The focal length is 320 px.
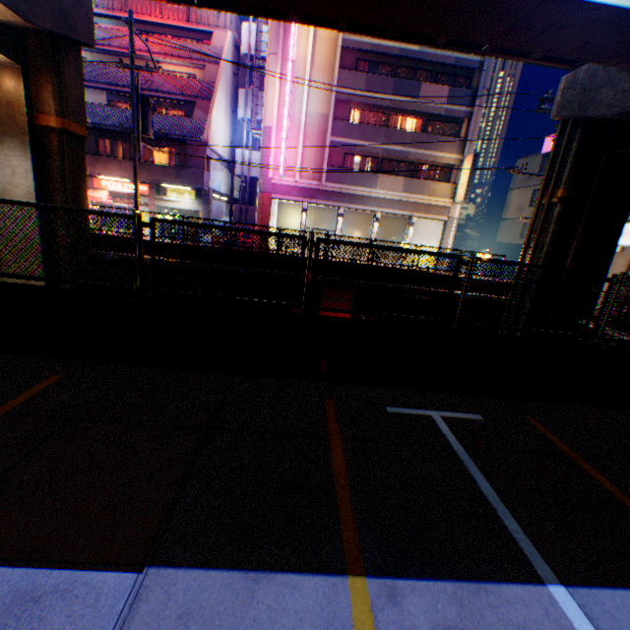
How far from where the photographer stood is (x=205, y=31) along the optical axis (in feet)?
83.8

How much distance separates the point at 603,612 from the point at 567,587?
208 millimetres

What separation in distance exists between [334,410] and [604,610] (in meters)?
2.81

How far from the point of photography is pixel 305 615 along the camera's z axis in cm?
198

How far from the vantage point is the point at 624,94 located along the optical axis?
974cm

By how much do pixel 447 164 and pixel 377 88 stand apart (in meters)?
7.90

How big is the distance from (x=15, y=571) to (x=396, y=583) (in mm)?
2515

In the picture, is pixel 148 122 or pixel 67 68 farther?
pixel 148 122

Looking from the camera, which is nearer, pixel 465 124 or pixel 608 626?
pixel 608 626

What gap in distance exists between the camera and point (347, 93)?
22328 mm

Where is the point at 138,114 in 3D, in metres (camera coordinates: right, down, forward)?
(-7.90, -8.95, 14.08)

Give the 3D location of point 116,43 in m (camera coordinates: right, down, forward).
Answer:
(-15.16, -20.73, 24.08)

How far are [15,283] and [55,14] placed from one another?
10.5m

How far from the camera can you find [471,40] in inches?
336

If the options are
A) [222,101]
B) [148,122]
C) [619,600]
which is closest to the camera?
[619,600]

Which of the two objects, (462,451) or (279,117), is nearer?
(462,451)

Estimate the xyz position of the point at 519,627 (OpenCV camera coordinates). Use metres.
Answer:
(1.33, 2.04, 2.05)

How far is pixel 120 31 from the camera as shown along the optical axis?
24.5 metres

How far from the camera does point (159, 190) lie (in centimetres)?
2395

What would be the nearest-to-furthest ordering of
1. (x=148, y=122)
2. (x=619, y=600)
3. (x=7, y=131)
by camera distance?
(x=619, y=600) < (x=7, y=131) < (x=148, y=122)

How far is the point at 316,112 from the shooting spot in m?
22.7

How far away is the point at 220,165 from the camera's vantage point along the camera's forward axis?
26219 millimetres

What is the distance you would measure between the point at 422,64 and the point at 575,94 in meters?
15.6
